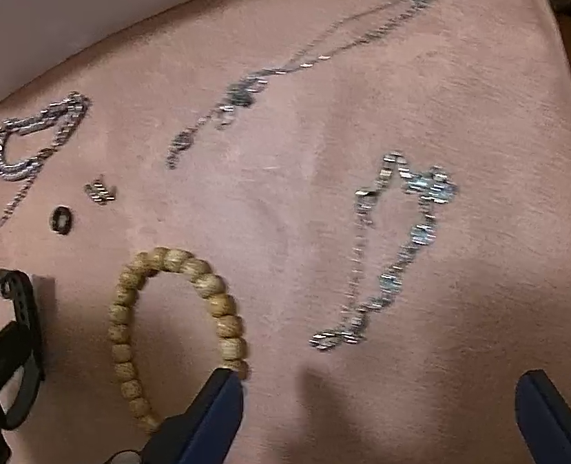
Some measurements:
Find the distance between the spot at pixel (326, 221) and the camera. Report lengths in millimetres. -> Roughly 161 millimeters
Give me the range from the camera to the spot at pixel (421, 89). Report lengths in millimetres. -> Roughly 155 millimeters
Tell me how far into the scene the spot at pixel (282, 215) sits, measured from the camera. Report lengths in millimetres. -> Roughly 166 millimeters
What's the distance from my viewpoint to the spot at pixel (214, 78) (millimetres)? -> Roughly 181 millimeters
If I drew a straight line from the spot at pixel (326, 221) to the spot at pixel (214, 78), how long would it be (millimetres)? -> Roughly 84 millimeters
